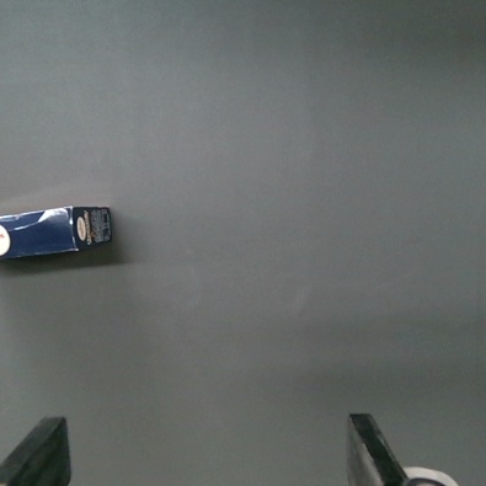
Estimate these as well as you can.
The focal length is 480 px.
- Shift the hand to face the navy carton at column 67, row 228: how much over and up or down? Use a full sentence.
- To line the gripper up with the navy carton, it should move 0.146 m left and 0.037 m up.
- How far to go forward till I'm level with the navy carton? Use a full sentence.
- In the pointing direction, the distance still to close between the jaws and the navy carton is 0.291 m.
